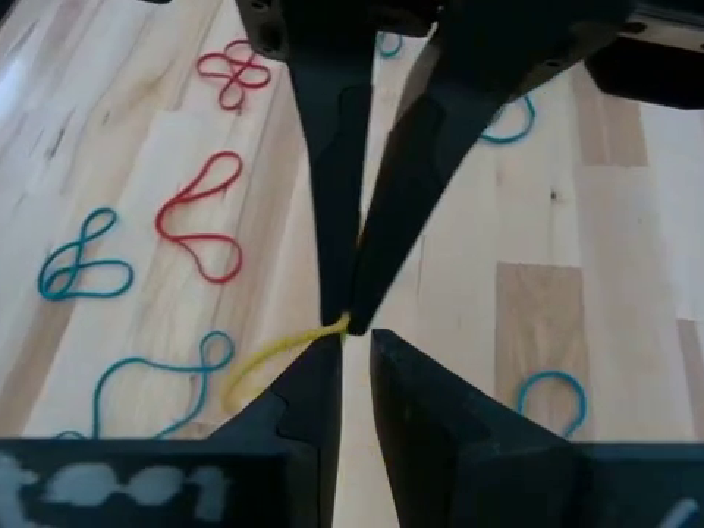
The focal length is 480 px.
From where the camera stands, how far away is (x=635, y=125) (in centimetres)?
32.2

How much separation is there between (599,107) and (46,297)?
0.394 metres

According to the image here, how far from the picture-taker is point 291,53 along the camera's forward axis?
0.296ft

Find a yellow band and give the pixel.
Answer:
[283,357]

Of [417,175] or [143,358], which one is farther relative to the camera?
[143,358]

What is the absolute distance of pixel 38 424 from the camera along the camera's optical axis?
0.867ft

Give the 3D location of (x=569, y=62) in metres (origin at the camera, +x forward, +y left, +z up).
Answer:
(0.099, -0.044, 0.041)

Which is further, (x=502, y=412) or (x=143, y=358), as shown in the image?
(x=143, y=358)

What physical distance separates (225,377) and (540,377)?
6.74 inches

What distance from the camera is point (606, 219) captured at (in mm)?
292

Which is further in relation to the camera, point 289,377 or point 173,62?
point 173,62

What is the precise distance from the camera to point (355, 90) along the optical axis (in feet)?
0.305

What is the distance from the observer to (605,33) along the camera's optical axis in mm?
89

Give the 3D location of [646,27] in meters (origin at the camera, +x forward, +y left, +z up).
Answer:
(0.109, -0.064, 0.052)

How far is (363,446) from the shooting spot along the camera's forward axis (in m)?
0.245

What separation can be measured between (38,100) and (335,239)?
16.95 inches

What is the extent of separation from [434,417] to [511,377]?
203 mm

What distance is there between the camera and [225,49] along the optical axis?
1.320ft
